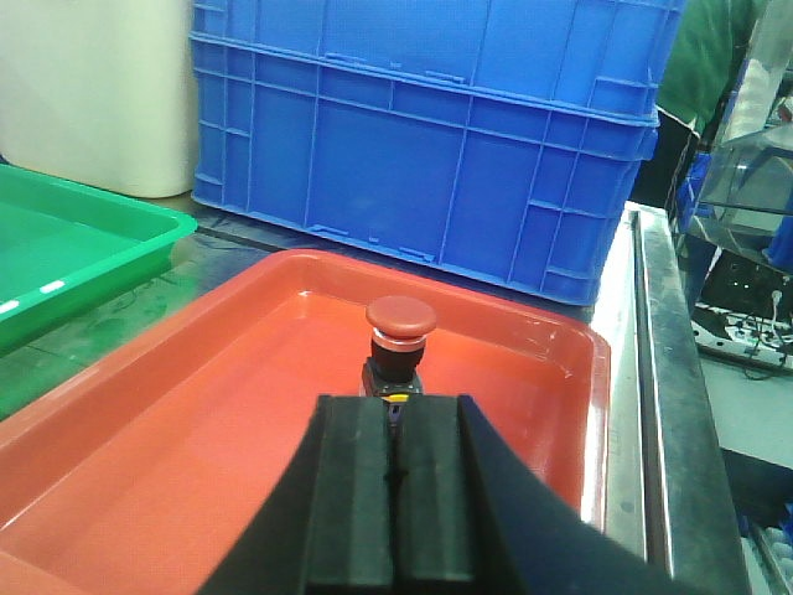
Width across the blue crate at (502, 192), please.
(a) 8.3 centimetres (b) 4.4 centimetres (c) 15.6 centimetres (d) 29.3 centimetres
(c) 15.6 centimetres
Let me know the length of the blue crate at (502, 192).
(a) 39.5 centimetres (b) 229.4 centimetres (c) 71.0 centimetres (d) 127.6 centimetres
(a) 39.5 centimetres
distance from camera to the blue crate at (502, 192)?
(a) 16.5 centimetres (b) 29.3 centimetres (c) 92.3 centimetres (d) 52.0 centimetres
(d) 52.0 centimetres
